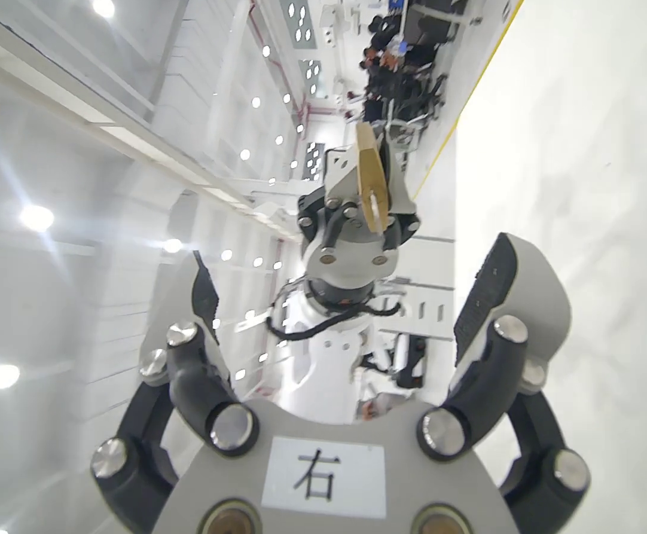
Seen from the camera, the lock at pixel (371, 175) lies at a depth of 0.139m.
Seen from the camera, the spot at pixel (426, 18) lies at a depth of 2.816m.
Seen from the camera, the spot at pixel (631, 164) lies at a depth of 0.170m.
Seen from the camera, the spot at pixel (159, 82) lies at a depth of 3.289m.
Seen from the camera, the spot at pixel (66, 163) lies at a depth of 2.696m.
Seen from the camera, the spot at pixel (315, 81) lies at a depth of 5.489m.
